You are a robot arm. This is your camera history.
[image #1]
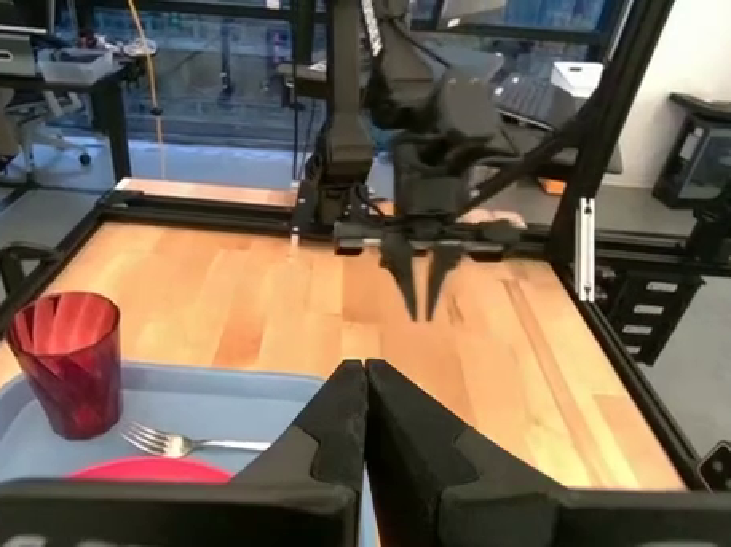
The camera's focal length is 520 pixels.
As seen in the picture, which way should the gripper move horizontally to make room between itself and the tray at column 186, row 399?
right
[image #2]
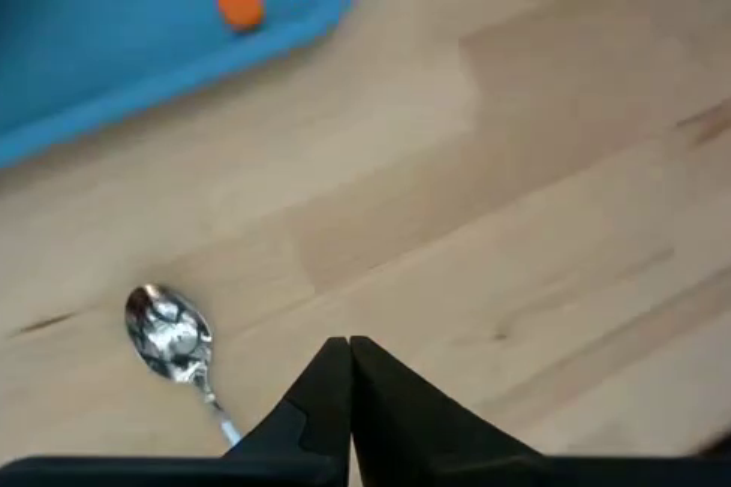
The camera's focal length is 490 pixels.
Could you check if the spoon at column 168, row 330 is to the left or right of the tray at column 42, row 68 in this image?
right
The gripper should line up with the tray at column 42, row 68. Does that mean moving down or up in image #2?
up
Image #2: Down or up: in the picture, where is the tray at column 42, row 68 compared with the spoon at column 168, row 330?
up
